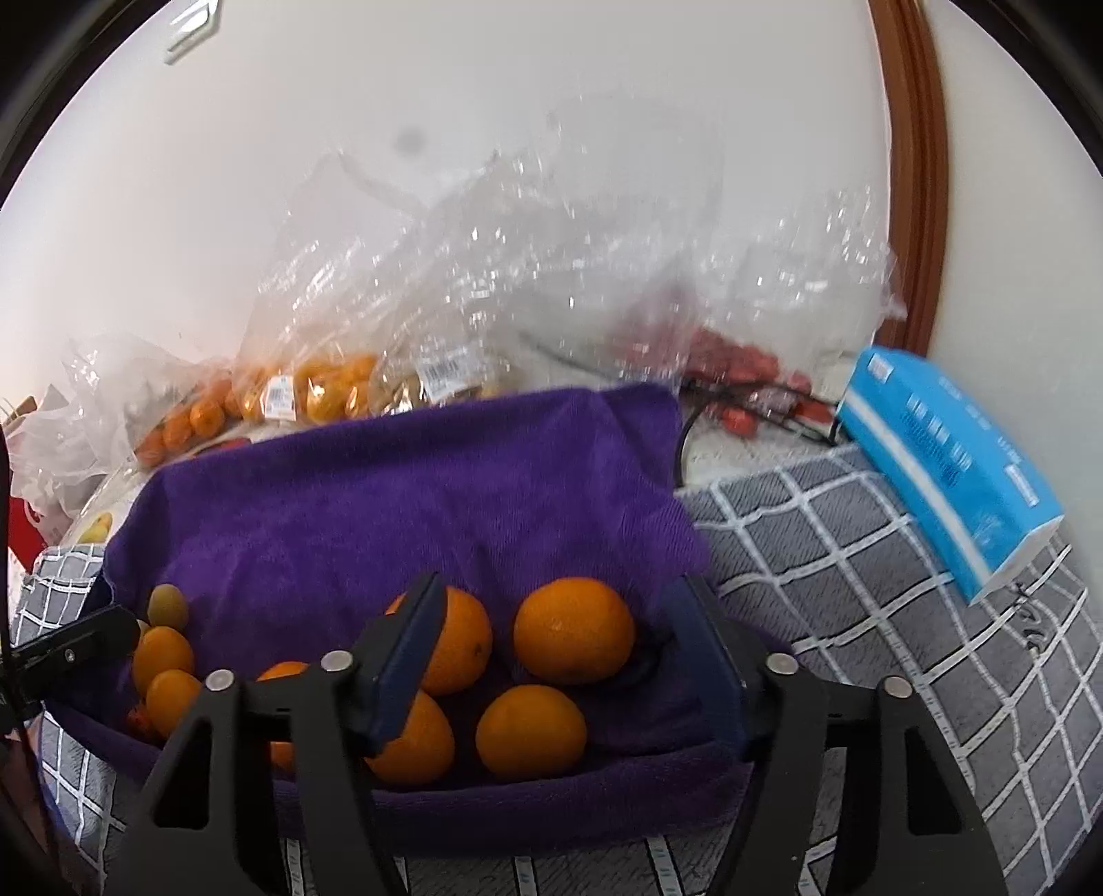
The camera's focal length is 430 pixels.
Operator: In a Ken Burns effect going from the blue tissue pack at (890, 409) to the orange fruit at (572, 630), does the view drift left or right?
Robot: Left.
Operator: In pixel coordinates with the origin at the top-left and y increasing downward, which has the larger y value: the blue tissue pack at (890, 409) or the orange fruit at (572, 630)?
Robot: The orange fruit.
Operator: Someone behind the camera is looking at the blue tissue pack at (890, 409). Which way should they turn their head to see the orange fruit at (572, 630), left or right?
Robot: Left.
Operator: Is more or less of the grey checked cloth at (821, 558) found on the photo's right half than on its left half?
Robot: More.
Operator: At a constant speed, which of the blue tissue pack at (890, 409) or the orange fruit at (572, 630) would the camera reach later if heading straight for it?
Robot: The blue tissue pack.
